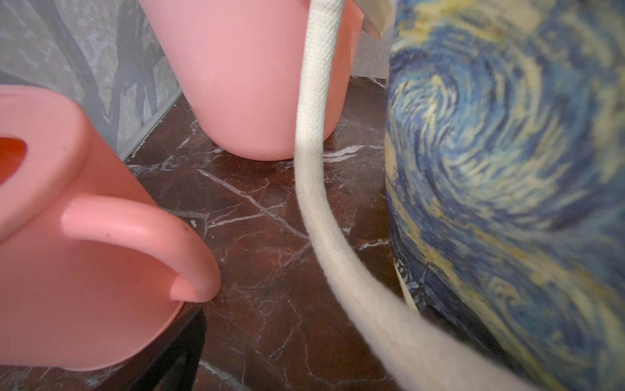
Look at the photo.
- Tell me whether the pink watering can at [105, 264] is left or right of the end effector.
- Left
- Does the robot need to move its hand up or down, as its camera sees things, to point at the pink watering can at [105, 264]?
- Up
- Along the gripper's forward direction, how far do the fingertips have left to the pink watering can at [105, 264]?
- Approx. 0.8 centimetres
